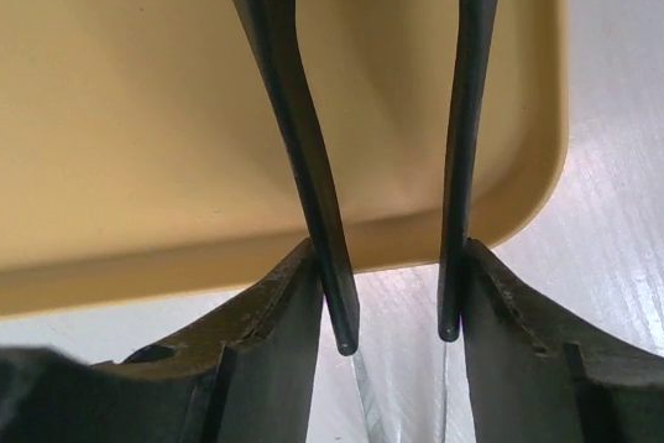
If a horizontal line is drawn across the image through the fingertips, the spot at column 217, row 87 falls above it.
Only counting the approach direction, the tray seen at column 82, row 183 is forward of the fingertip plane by 1.8 cm.
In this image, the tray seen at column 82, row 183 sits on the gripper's left.
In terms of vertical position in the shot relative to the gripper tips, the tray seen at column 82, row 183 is further up.
